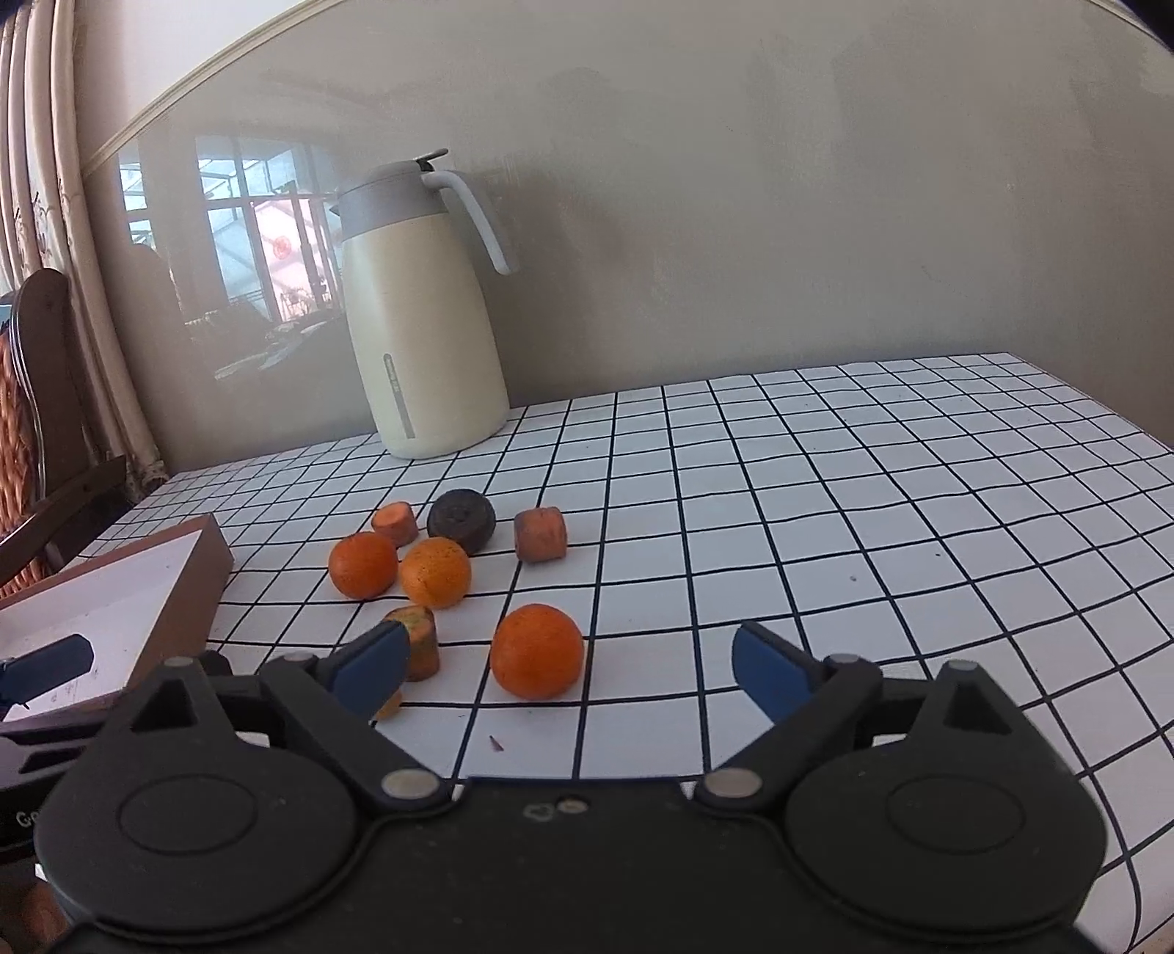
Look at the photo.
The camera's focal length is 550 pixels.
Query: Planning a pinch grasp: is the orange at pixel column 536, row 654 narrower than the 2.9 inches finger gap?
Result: Yes.
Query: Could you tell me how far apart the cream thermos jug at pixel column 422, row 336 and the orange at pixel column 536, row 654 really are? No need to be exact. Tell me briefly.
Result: 13 inches or so.
